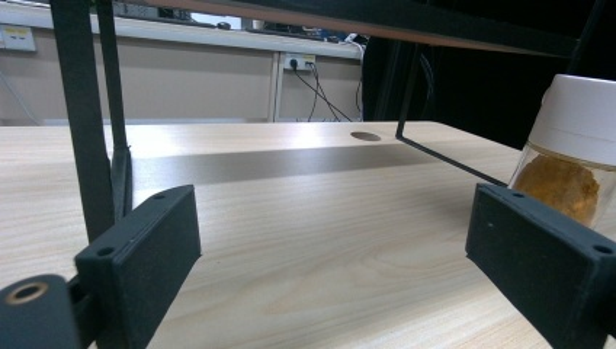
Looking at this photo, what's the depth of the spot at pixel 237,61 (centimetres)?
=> About 130 centimetres
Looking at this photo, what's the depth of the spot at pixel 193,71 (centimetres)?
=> About 124 centimetres
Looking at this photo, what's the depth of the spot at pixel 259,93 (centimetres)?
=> About 140 centimetres
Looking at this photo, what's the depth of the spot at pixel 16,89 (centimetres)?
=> About 101 centimetres
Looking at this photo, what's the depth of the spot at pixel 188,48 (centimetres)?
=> About 120 centimetres
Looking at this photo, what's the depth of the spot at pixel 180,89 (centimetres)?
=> About 124 centimetres
